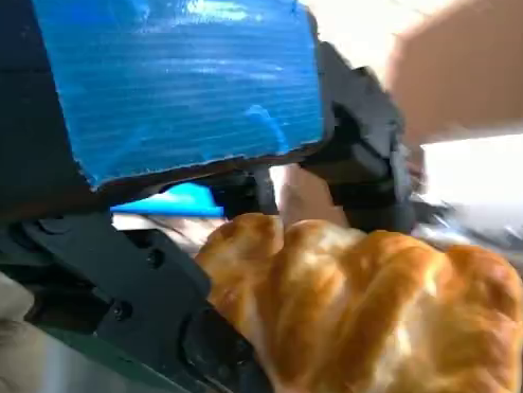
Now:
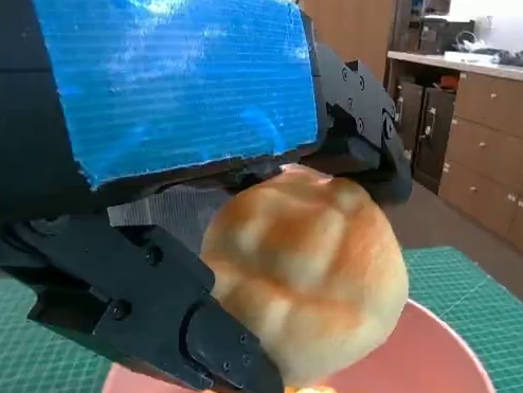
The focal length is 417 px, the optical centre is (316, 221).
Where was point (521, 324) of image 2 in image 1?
out of view
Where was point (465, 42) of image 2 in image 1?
[442, 223]
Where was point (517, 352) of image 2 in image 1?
out of view
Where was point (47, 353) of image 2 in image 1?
out of view
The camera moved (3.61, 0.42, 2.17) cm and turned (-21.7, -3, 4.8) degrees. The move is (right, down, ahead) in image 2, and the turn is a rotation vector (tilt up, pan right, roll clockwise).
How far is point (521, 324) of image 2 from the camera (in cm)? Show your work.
Same point in image 1: out of view, so can't triangulate
Depth ≈ 41.9 cm
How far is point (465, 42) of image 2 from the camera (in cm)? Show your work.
Same point in image 1: (442, 223)
Lens distortion: small
Without the rotation = (442, 223) rotated by (21.7, 3, -4.8) degrees = (470, 43)
Disparity in x = 470 - 465 = 5 px, too small to triangulate
Depth ≈ 264.8 cm
